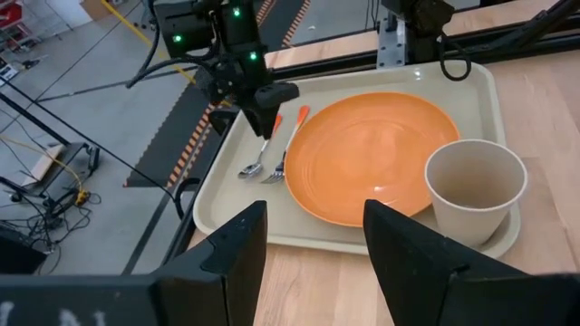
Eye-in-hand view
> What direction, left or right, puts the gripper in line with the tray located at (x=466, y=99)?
right
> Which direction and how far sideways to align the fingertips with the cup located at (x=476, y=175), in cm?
right by 18.5 cm
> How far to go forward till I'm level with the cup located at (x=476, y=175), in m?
0.192 m
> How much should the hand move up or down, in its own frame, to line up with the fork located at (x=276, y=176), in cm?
down by 12.9 cm
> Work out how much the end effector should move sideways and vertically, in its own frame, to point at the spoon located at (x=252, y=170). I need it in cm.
left by 8.2 cm, down by 13.0 cm
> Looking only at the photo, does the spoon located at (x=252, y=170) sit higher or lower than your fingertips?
higher
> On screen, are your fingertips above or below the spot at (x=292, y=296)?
above
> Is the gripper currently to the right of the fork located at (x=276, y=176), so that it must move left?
yes
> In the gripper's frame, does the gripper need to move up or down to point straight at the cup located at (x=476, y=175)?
down
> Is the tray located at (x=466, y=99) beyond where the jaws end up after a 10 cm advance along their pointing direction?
yes
